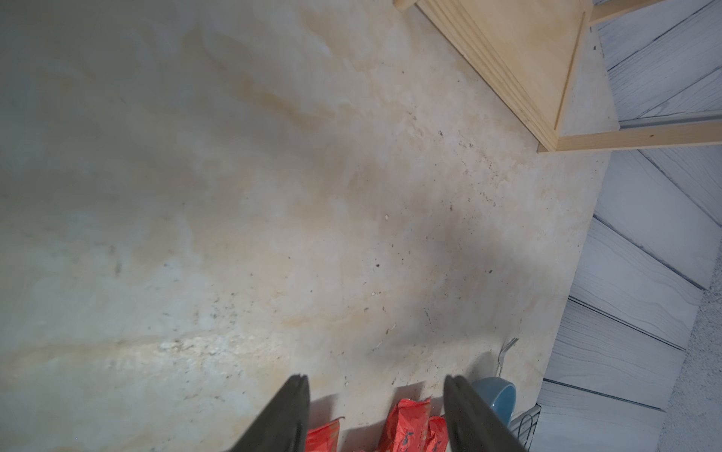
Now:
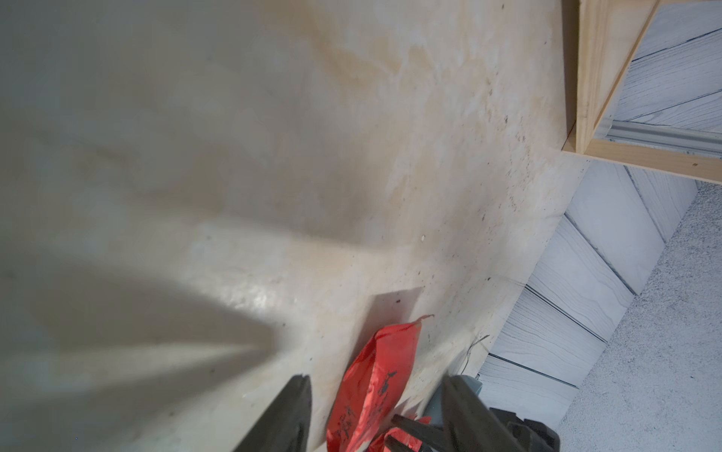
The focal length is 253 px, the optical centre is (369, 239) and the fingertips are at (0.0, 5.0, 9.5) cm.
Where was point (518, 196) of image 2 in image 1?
[492, 192]
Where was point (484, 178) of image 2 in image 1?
[436, 176]
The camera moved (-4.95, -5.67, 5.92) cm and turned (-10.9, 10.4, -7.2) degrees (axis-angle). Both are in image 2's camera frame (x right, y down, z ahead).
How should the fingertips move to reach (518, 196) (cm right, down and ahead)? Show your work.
In image 1: (492, 192)
Lens distortion: small
Without the rotation = (492, 192) rotated by (10.9, -10.4, 7.2) degrees = (451, 158)
Disparity in x = 451 − 518 = -67 px
Pixels from centre = 451 − 369 = 82 px
Depth = (focal length × move right − pixels from centre × move ahead) / disparity = (253 × (-4.95) − 82 × 5.92) / (-67) = (-1252.35 − 485.44) / (-67) = -1737.79 / (-67) = 25.9 cm
Right of the camera ≈ 15.2 cm
Down from the camera ≈ -4.2 cm
From the fingertips = (right, down, depth) − fingertips = (15.2, -4.2, 25.9) − (0.0, 5.0, 9.5) = (15.2, -9.2, 16.4) cm
If I closed now, would that point be between the fingertips? no
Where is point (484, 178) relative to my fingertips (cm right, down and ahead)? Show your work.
In image 1: (436, 176)
Lens distortion: small
Without the rotation = (436, 176) rotated by (10.9, -10.4, 7.2) degrees = (402, 131)
Disparity in x = 402 − 484 = -82 px
Pixels from centre = 402 − 369 = 33 px
Depth = (focal length × move right − pixels from centre × move ahead) / disparity = (253 × (-4.95) − 33 × 5.92) / (-82) = (-1252.35 − 195.36) / (-82) = -1447.71 / (-82) = 17.7 cm
Right of the camera ≈ 8.0 cm
Down from the camera ≈ -4.0 cm
From the fingertips = (right, down, depth) − fingertips = (8.0, -4.0, 17.7) − (0.0, 5.0, 9.5) = (8.0, -9.0, 8.2) cm
If I closed now, would that point be between the fingertips? no
